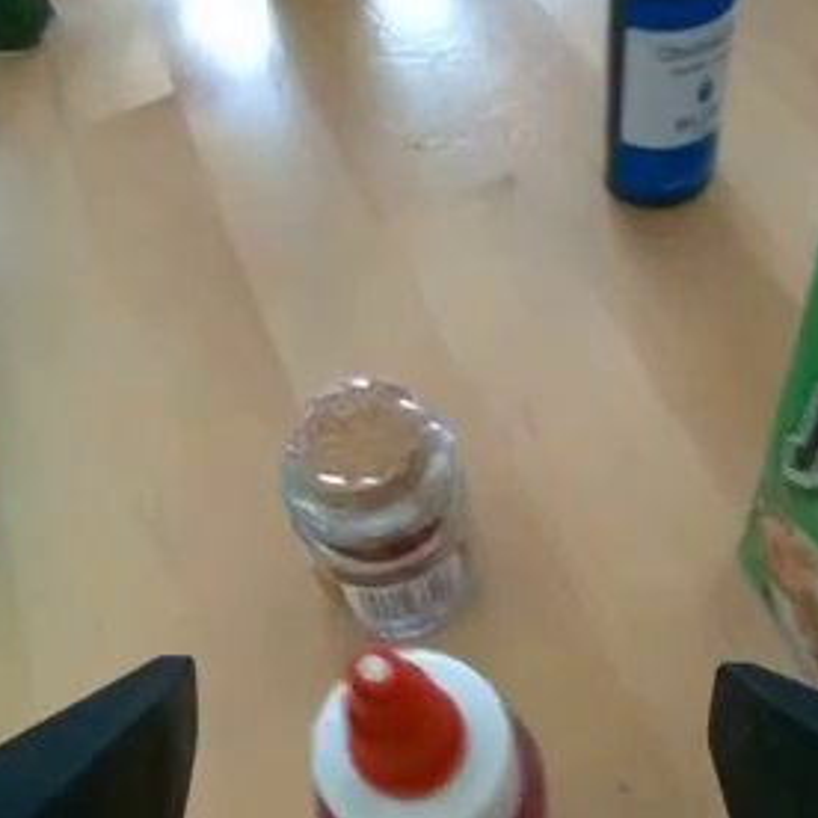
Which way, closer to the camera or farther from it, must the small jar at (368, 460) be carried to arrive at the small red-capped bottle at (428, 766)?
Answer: closer
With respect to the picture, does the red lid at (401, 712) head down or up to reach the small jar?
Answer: up
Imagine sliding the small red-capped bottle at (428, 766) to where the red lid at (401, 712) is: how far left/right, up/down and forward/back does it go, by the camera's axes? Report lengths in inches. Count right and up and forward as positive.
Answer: [-0.1, 0.3, -0.2]
